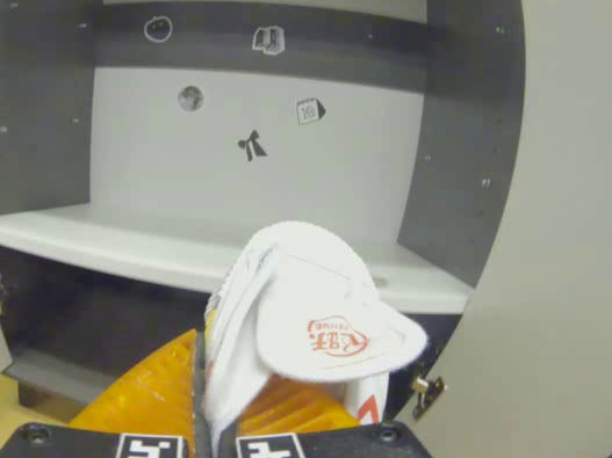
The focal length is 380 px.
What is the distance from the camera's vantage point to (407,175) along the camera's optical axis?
0.539 m

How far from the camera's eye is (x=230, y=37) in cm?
46.0

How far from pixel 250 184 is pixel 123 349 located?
0.320 meters

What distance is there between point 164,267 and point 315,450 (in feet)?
0.753

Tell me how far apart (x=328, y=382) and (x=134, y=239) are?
29.8cm

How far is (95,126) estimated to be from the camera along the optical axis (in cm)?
48.8

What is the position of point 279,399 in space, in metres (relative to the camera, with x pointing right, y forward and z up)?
(-0.005, 0.104, -0.060)

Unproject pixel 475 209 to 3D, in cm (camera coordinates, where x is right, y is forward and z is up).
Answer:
(16.7, 33.6, 1.6)

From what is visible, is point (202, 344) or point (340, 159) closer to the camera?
point (202, 344)

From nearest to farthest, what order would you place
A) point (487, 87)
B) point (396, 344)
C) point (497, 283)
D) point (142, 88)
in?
point (396, 344)
point (497, 283)
point (487, 87)
point (142, 88)

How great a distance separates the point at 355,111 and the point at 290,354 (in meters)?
0.458

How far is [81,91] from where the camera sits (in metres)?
0.432

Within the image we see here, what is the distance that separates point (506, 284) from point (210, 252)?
26.3cm

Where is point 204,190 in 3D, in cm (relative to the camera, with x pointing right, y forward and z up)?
(-15.1, 54.3, 6.5)

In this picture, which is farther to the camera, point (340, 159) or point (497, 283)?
point (340, 159)

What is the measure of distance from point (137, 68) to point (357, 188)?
1.267ft

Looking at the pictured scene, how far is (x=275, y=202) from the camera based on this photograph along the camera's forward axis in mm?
554

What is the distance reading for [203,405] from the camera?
100 mm

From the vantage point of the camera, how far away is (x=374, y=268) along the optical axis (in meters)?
0.380

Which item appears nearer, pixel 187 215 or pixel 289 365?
pixel 289 365

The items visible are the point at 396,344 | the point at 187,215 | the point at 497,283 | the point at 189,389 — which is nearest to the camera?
the point at 189,389

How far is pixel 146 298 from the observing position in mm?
543

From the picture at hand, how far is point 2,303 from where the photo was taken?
0.303 m
